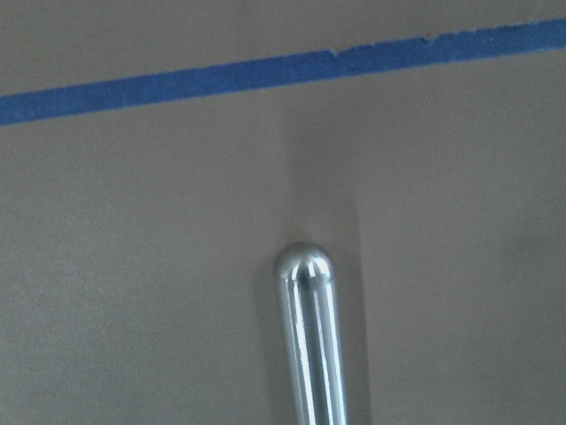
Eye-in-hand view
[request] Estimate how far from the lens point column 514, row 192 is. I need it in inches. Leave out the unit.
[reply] 6.4
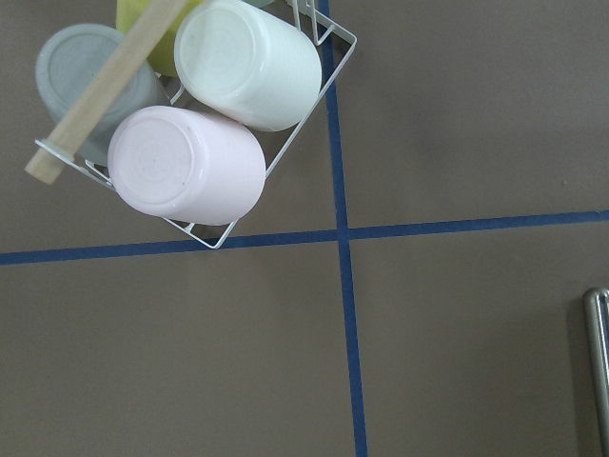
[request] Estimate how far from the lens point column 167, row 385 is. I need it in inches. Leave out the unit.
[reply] 14.7
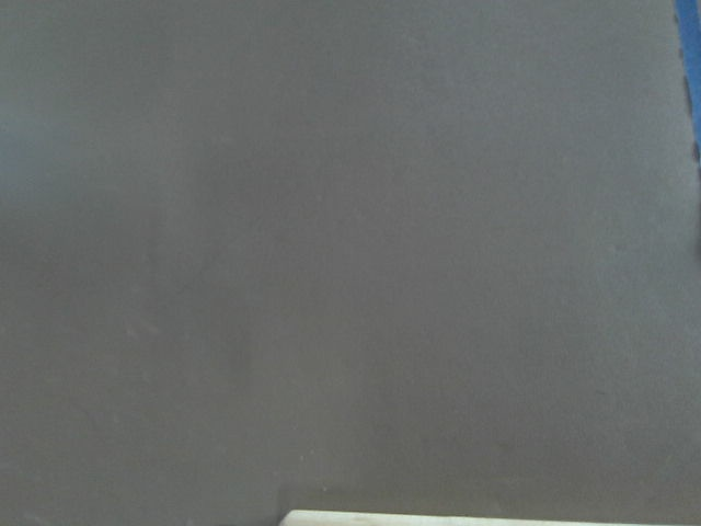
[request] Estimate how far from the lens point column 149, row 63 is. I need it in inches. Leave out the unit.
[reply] 10.5
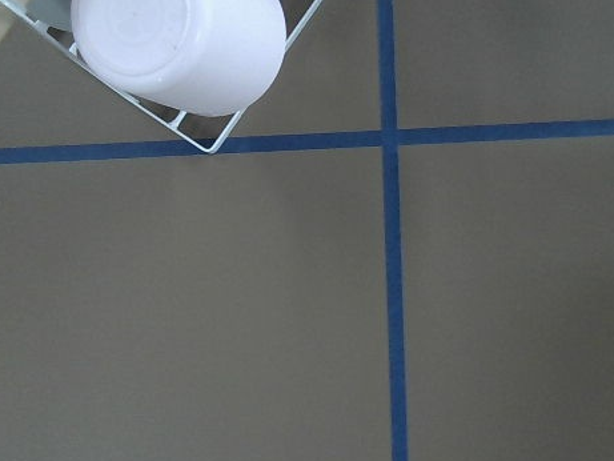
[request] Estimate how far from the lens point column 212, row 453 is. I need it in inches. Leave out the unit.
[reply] 15.3
